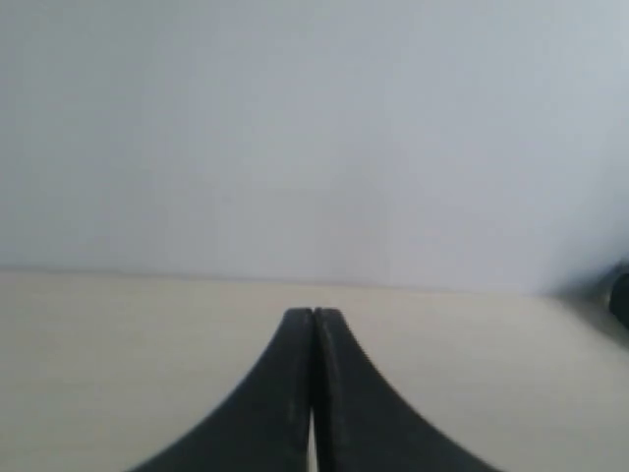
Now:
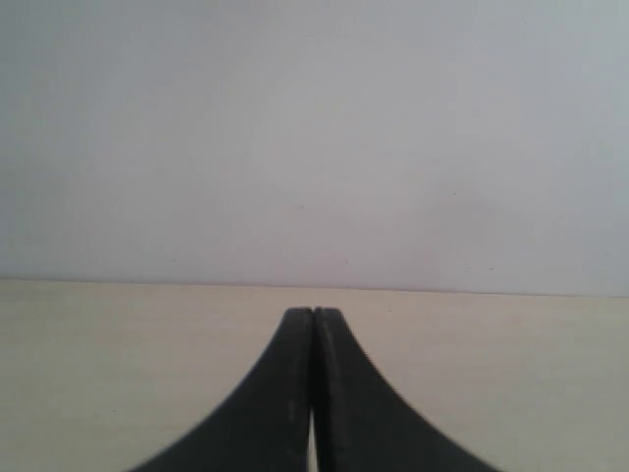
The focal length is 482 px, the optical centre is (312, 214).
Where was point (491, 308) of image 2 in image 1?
[403, 299]
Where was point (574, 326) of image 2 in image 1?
[474, 320]
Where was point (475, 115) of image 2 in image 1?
[403, 118]
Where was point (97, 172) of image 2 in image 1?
out of view
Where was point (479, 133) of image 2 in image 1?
[406, 136]
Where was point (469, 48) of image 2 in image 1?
[403, 53]
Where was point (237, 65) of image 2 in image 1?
[160, 49]
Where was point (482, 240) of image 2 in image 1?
[400, 235]
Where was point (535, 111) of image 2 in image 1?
[460, 119]
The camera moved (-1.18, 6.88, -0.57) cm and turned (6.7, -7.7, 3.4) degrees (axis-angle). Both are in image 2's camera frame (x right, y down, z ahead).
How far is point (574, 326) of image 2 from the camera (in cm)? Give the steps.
Same point in image 1: (474, 320)
Lens distortion: small
With the camera's turn undone = (474, 320) rotated by (-6.7, 7.7, -3.4) degrees = (566, 376)
Parallax in y = 376 − 326 = 50 px
Pixels from centre = 376 − 214 = 162 px
Depth = (focal length × move down − pixels from centre × move ahead) ÷ parallax = (482 × 6.88 − 162 × (-0.57)) ÷ 50 = (3316.16 − (-92.34)) ÷ 50 = 3408.5 ÷ 50 = 68.2 cm
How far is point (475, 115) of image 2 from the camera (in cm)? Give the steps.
Same point in image 1: (403, 118)
Lens distortion: small
With the camera's turn undone = (403, 118) rotated by (-6.7, 7.7, -3.4) degrees = (466, 166)
Parallax in y = 166 − 115 = 51 px
Pixels from centre = 166 − 214 = -48 px
Depth = (focal length × move down − pixels from centre × move ahead) ÷ parallax = (482 × 6.88 − (-48) × (-0.57)) ÷ 51 = (3316.16 − 27.36) ÷ 51 = 3288.8 ÷ 51 = 64.5 cm
